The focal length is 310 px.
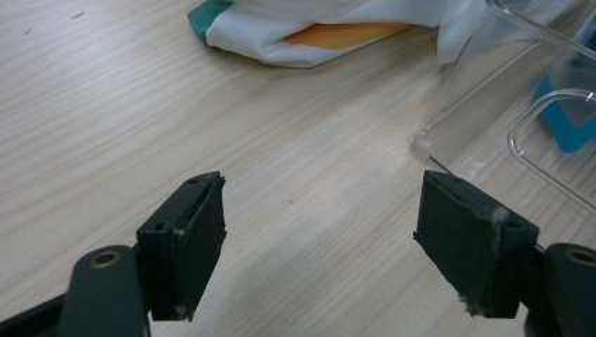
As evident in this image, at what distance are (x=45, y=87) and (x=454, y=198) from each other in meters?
0.219

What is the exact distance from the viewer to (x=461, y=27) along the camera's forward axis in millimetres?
162

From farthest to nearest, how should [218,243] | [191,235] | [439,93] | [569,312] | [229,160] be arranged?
[439,93]
[229,160]
[218,243]
[191,235]
[569,312]

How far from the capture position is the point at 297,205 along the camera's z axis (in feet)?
0.468

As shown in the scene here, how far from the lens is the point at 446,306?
0.399 feet

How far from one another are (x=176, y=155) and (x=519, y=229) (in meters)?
0.143

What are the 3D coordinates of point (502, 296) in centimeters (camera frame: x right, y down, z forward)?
(4.5, 2.8, 6.6)

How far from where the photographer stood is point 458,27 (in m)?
0.162

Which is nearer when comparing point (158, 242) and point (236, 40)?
point (158, 242)

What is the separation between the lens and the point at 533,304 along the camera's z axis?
62 mm

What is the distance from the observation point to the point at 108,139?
159 millimetres

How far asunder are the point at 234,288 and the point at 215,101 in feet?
0.338

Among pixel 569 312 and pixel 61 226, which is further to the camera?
pixel 61 226

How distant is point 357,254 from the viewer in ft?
0.432

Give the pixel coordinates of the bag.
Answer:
[338, 32]

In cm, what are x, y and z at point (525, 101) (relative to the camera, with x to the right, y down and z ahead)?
(13.6, -4.0, 18.1)

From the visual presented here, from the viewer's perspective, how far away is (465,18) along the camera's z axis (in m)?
0.160

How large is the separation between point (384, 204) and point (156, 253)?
10.6 cm
